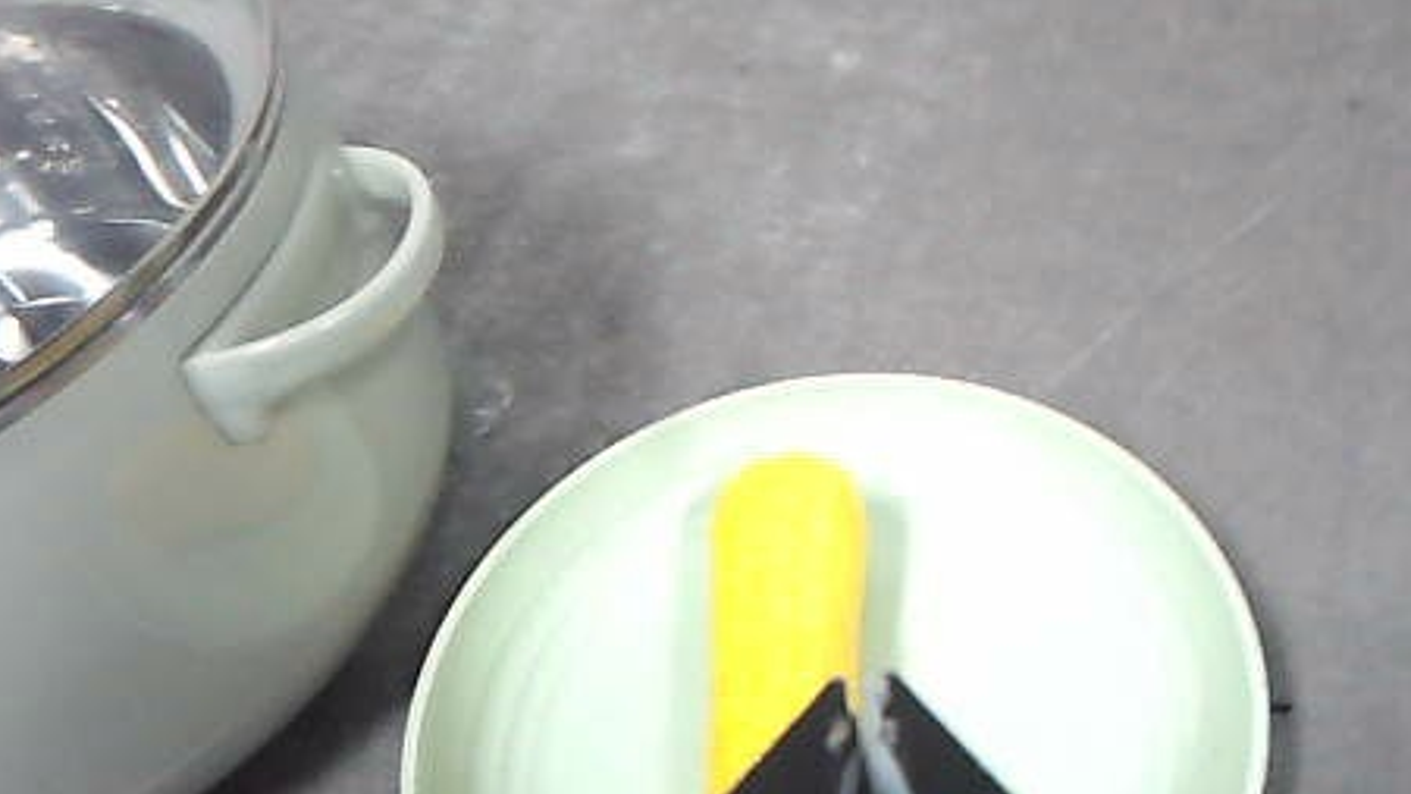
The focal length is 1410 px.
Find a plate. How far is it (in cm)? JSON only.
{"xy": [1051, 600], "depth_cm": 36.5}
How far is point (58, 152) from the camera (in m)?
0.407
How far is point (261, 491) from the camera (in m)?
0.308
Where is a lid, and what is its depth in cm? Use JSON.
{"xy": [58, 70], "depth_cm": 39.2}
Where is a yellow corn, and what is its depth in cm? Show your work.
Pixel: (788, 509)
Opposite edges: (713, 629), (857, 633)
Size in pixels = √((857 - 713)² + (633 - 629)²) = 144 px
Actual size ≈ 3.4 cm
Depth = focal length · actual size / size in pixels = 1410 · 3.4 / 144 = 33.3 cm
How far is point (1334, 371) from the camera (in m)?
0.416
